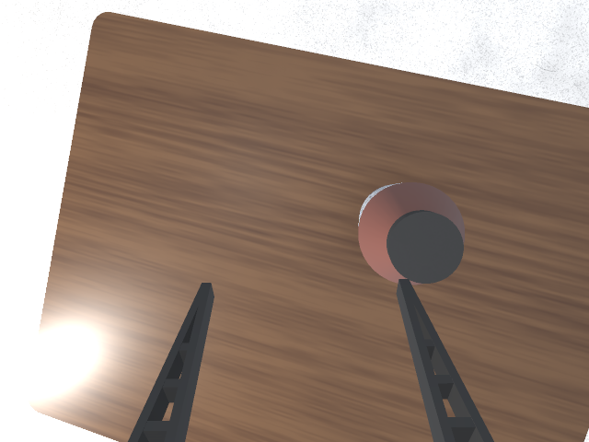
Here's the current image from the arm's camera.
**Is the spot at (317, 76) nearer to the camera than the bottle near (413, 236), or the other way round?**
the bottle near (413, 236)

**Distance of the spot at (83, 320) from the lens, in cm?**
39.0 centimeters

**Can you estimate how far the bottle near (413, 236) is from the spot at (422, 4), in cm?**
23.9 centimeters

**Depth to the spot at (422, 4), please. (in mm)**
319 millimeters

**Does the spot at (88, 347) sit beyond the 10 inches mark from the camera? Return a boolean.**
true

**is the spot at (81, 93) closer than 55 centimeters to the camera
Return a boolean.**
true

